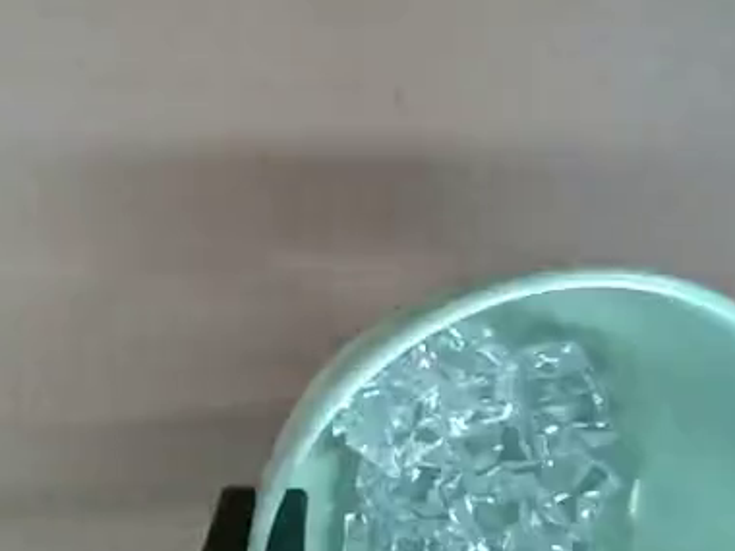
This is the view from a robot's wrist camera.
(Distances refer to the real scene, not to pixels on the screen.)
Kindly provide the distance between pixel 668,337 and pixel 387,194.
Answer: ~9.0 centimeters
Kindly provide the distance between pixel 151,161 and pixel 122,10.
Answer: ~4.1 centimeters
Kindly provide the distance between pixel 583,55 and pixel 97,526.
Answer: ~20.8 centimeters
